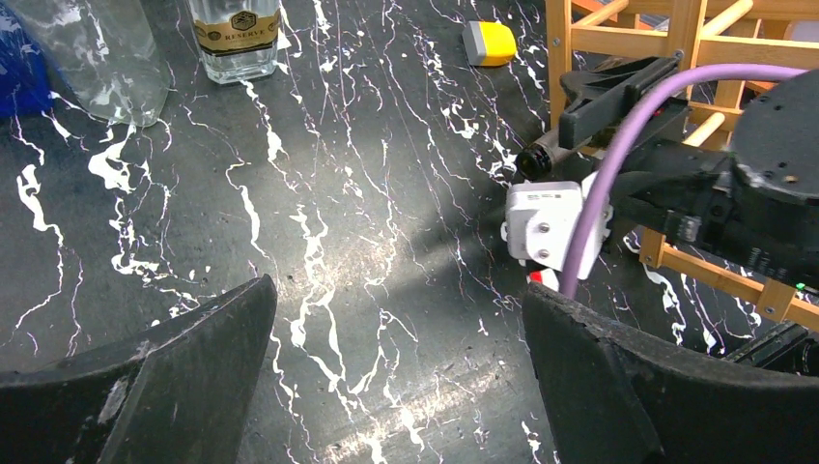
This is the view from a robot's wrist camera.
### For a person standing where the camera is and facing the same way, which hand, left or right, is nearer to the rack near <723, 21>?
right

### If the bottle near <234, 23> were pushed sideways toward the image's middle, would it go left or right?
right

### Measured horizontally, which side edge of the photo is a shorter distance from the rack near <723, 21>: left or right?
right

